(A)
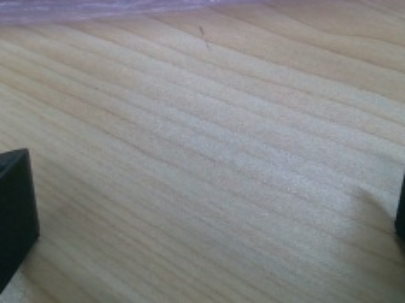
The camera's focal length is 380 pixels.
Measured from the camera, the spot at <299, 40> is 12.4 centimetres away.
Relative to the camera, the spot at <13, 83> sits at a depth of 11.1 centimetres.
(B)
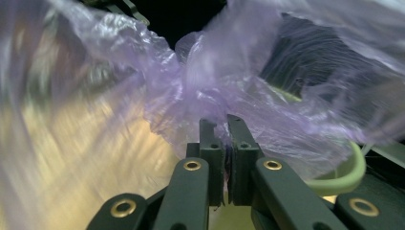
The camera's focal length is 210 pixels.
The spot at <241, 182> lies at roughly 7.7 centimetres from the camera.
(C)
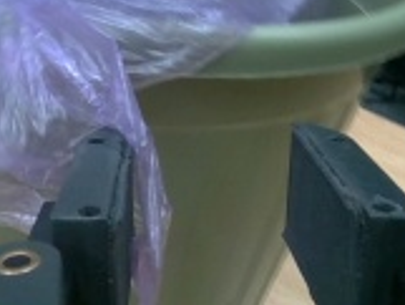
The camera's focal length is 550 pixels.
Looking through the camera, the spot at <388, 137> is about 48.4 centimetres away.
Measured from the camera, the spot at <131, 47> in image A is 12.0 centimetres away.
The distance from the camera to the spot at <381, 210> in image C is 7.4 centimetres.
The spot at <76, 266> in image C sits 7.1 centimetres from the camera.
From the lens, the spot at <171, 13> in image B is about 131.5 centimetres away.
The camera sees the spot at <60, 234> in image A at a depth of 9.1 centimetres.
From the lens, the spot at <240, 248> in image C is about 19.2 centimetres away.
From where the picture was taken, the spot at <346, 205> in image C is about 7.7 centimetres away.
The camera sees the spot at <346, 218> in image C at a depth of 7.7 centimetres.
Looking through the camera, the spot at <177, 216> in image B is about 4.8 centimetres away.
